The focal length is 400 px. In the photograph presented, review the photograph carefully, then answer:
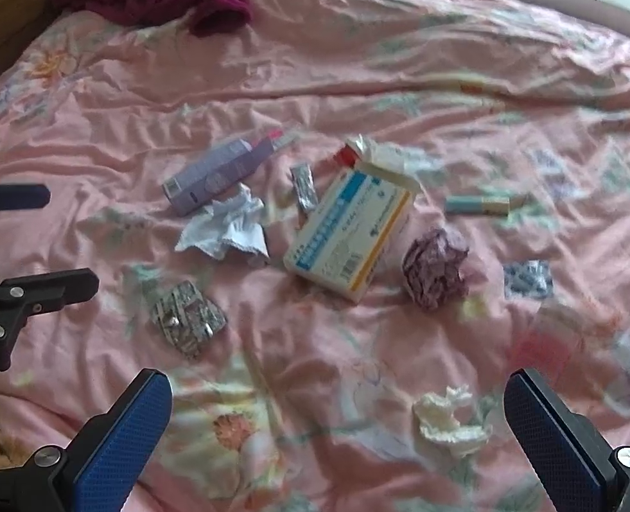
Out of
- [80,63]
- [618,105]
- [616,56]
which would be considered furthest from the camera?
[80,63]

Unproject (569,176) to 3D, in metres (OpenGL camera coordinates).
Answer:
(0.303, 0.096, -0.396)

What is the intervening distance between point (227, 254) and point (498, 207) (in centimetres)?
29.0

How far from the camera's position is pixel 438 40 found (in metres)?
0.558

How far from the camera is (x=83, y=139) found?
22.56 inches

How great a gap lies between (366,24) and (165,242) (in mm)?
515

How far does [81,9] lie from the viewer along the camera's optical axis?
0.675 m

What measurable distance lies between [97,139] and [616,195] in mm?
768

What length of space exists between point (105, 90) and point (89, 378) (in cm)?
54.2

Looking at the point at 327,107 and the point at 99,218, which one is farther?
the point at 327,107

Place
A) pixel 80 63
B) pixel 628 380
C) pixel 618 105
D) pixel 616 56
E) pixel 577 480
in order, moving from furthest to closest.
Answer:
pixel 80 63
pixel 616 56
pixel 618 105
pixel 628 380
pixel 577 480

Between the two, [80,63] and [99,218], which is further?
[80,63]

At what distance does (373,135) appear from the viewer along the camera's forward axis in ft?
1.636

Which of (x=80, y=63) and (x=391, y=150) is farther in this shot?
(x=80, y=63)

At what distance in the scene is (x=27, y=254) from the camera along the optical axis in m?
0.431

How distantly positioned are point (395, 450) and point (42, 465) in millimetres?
256

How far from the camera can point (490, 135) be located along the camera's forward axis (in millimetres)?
473

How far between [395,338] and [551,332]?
131 millimetres

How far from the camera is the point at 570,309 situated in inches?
10.06

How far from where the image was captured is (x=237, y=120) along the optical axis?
0.549m

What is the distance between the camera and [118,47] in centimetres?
64.3

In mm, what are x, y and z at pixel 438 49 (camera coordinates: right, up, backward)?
(195, 334, -554)

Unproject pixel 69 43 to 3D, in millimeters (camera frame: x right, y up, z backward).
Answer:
(-532, 452, -636)
